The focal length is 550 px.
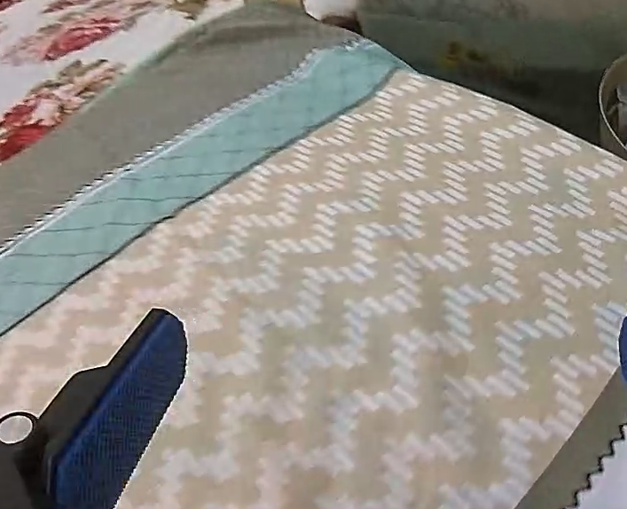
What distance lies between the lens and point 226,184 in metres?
0.382

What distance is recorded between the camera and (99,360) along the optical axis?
0.290m

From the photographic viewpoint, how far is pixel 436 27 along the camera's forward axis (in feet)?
1.816

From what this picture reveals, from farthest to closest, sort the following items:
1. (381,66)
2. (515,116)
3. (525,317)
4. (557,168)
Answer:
(381,66) → (515,116) → (557,168) → (525,317)

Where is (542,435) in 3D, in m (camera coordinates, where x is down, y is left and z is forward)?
(0.085, -0.098, 0.221)

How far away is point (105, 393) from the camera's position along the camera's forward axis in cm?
9.0

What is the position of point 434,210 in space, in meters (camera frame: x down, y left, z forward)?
(-0.027, -0.075, 0.329)

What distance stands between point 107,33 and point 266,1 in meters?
0.388

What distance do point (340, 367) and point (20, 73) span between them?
0.810 m

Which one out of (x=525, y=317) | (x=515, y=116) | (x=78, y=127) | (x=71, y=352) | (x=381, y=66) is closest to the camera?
(x=525, y=317)

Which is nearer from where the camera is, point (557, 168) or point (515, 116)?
point (557, 168)

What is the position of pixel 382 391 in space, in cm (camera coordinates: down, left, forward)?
(6.5, -3.1, 25.2)

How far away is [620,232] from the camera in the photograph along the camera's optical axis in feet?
0.945

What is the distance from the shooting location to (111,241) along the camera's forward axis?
358mm

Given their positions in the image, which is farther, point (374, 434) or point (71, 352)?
point (71, 352)

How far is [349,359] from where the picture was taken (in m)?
0.267

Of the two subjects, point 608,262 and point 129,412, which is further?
point 608,262

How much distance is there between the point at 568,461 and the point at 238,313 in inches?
7.23

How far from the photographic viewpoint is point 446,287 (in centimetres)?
28.7

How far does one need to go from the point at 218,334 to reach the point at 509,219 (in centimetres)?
18.2

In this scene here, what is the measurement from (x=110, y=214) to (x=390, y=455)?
0.855ft

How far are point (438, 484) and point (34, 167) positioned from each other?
0.430 metres

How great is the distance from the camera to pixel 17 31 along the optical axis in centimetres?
95.8
